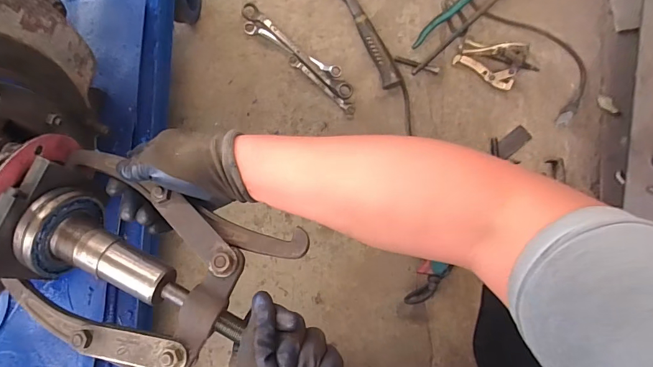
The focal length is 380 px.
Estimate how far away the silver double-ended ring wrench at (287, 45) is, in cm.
85.2
